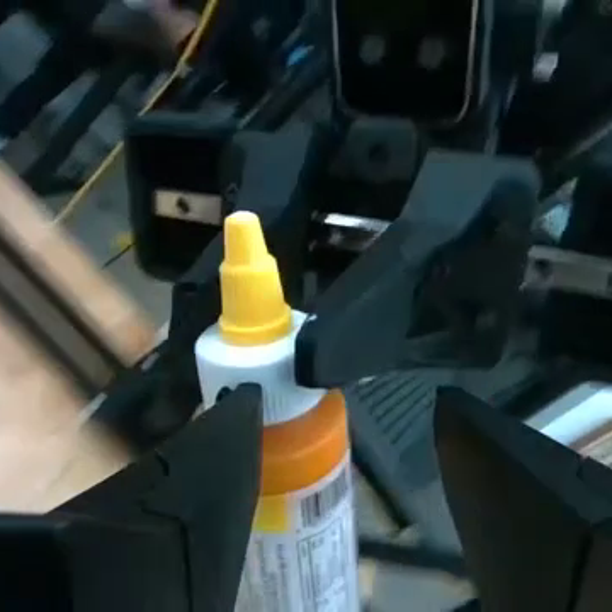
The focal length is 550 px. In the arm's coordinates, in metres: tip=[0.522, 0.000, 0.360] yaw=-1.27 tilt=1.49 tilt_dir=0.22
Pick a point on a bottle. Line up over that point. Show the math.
Bottle: pixel (300, 577)
Spot straight below the gripper: (294, 448)
Gap right in the image ≈ 0.028 m
Gap up in the image ≈ -0.001 m
Image right, in the arm's axes = (cos(yaw), sin(yaw)) = (cos(-1.27), sin(-1.27)) = (0.296, -0.955)
Image up, in the arm's axes = (-sin(yaw), cos(yaw)) = (0.955, 0.296)
Move = gap right · image right + gap up · image up = 0.028 · (0.296, -0.955) + (-0.001) · (0.955, 0.296) = (0.007, -0.027) m
New position = tip + move = (0.522, 0.000) + (0.007, -0.027) = (0.529, -0.027) m
Distance to move = √(0.007² + (-0.027)²) = 0.028 m
Lined up to begin with (within 0.02 m)? 0.028 ≥ 0.02, so no
